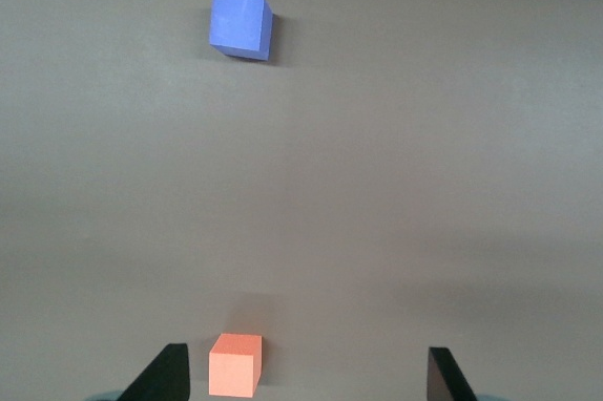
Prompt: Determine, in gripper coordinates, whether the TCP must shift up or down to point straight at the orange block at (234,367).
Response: down

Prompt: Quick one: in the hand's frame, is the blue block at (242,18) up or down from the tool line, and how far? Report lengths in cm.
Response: 24.1 centimetres up

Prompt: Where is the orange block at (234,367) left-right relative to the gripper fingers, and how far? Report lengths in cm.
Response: 12.6 centimetres left

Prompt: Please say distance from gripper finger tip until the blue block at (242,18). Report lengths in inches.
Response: 16.8 inches

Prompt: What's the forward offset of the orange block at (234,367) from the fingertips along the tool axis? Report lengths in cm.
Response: 36.4 centimetres

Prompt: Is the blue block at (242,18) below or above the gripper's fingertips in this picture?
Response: above

